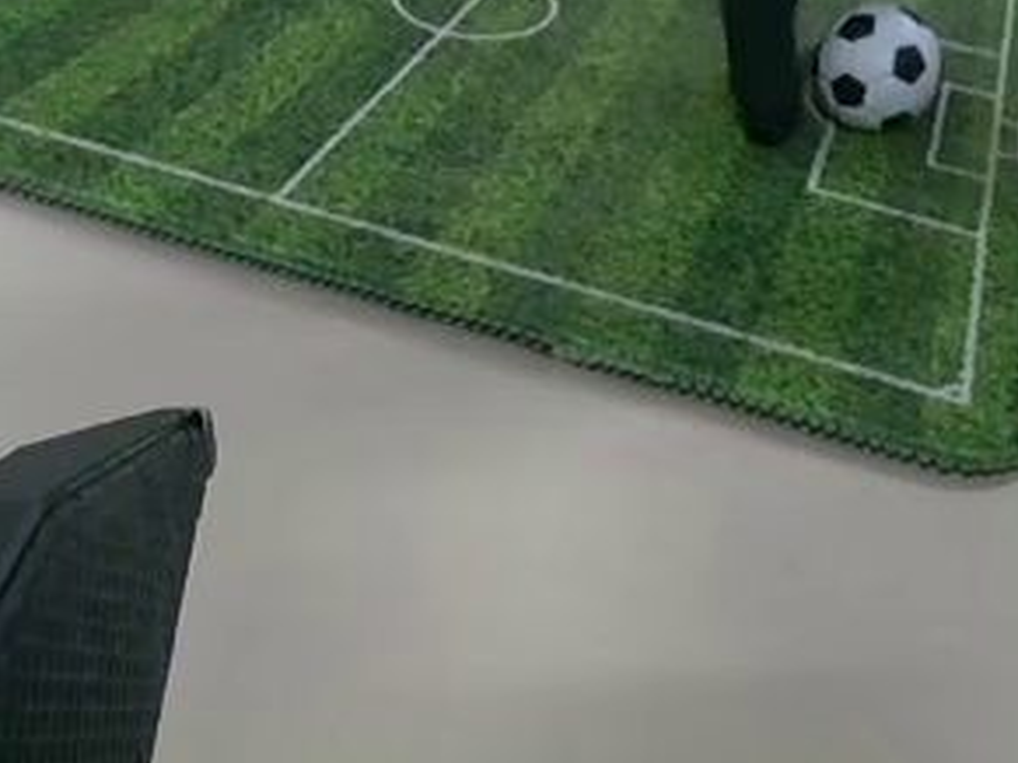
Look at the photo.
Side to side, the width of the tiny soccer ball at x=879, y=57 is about 0.023 m.
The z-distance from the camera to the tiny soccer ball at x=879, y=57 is 0.253 m.
